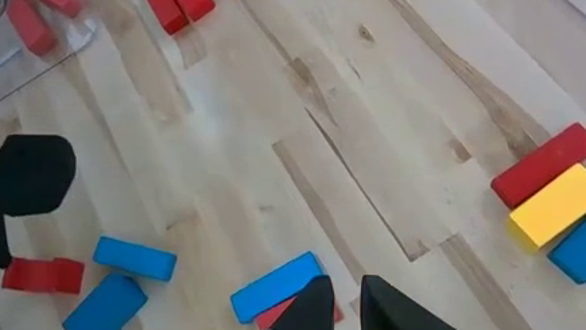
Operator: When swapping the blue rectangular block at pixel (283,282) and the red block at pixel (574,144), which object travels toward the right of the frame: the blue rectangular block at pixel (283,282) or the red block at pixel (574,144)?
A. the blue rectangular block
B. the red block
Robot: A
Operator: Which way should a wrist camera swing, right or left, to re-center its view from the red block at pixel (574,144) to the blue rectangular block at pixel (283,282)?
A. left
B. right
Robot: A
